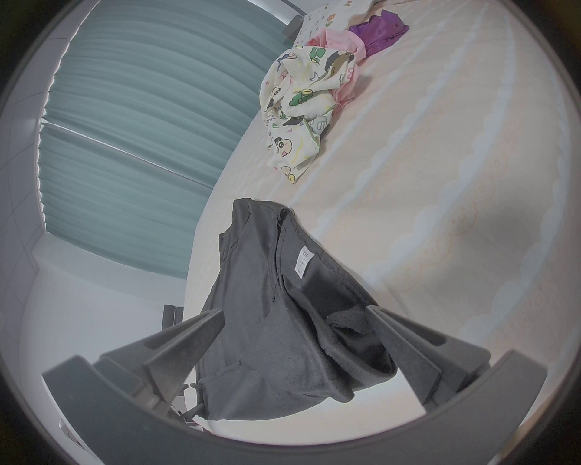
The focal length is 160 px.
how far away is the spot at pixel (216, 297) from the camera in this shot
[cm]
35.2 centimeters.
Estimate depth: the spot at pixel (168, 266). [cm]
201.0 centimeters.
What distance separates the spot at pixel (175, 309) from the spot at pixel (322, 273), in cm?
260.0 centimeters.
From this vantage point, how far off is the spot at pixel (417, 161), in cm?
10.7 centimeters.
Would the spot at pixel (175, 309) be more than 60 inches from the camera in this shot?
Yes.
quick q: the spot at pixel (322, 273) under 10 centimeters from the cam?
No.
